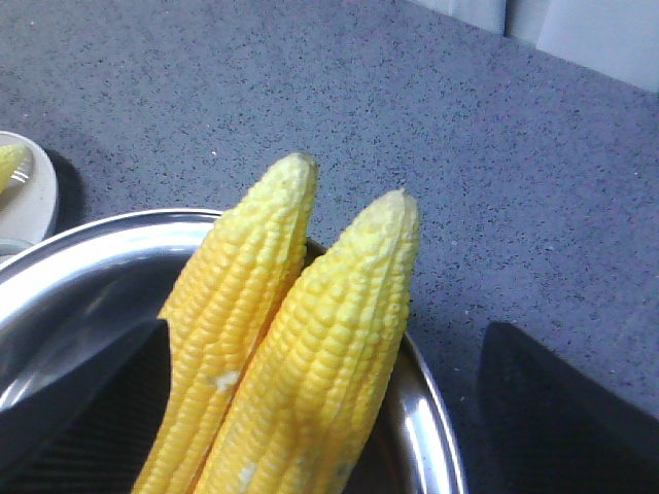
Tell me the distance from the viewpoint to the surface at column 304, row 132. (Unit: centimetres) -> 42.8
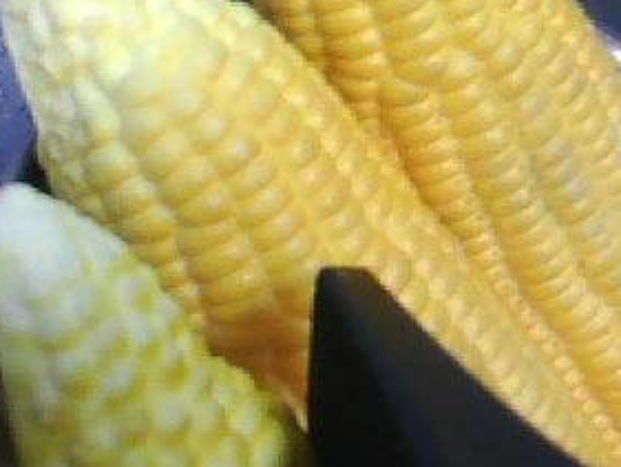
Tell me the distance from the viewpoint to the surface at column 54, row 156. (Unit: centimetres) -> 14.9
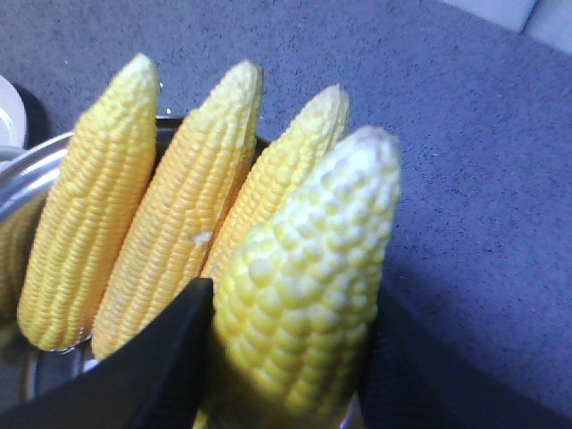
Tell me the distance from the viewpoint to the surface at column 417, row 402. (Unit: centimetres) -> 6.6
